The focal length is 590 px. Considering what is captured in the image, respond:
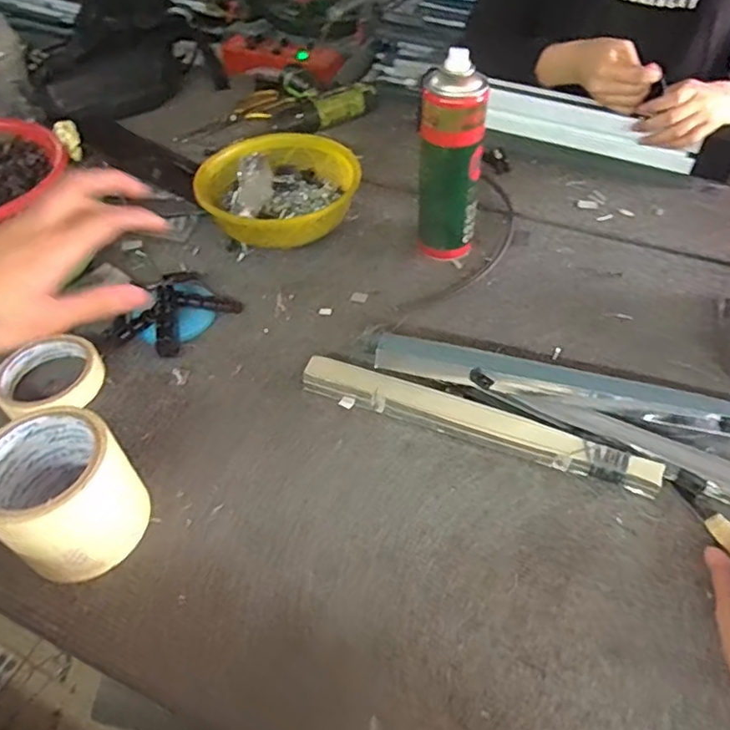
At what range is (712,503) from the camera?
18.31 inches

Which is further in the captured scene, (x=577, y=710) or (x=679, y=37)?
(x=679, y=37)

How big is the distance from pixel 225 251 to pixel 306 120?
0.291 m

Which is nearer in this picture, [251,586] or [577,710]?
[577,710]

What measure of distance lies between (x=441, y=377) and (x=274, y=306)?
21.5 centimetres

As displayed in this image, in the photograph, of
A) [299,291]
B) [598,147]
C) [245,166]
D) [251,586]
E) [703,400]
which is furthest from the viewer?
[598,147]

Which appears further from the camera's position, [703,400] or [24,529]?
[703,400]

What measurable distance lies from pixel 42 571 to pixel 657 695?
0.419 meters

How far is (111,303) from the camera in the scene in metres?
0.343

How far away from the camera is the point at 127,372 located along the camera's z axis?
58.6 cm

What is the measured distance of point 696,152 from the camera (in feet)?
2.391

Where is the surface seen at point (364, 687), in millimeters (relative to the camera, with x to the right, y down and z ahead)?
(0, 211, 396)

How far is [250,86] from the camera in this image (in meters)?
1.049

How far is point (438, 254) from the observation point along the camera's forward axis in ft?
2.232

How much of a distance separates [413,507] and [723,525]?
240 millimetres

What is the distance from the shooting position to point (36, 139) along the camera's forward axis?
2.101 ft

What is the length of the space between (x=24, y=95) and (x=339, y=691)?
37.63 inches

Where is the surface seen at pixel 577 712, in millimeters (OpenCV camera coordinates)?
(137, 223, 384)

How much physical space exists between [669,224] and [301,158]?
48.1 cm

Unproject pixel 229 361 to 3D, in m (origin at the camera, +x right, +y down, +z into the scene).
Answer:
(-0.135, -0.005, 0.590)

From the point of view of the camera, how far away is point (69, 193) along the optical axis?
1.086 ft

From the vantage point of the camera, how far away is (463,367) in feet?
1.741

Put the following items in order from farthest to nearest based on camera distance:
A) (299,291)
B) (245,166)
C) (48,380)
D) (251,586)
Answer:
1. (245,166)
2. (299,291)
3. (48,380)
4. (251,586)
